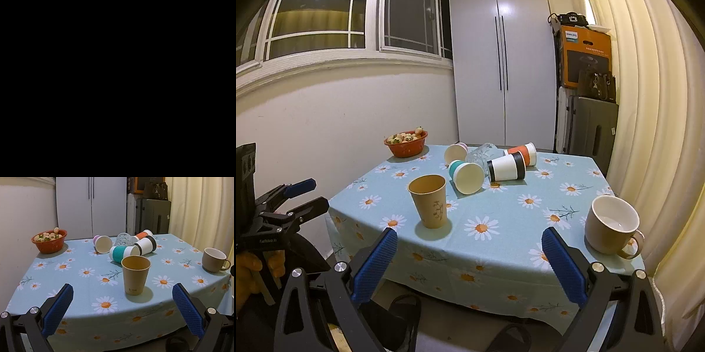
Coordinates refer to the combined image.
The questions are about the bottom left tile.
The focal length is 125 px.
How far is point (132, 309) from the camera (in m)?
0.265
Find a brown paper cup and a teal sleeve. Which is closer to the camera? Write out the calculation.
Brown paper cup: at (135, 274), depth ≈ 26.9 cm
Teal sleeve: at (118, 254), depth ≈ 42.1 cm
Depths: 26.9 < 42.1
Closer: brown paper cup
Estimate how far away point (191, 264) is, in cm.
44.7
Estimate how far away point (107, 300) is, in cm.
28.8
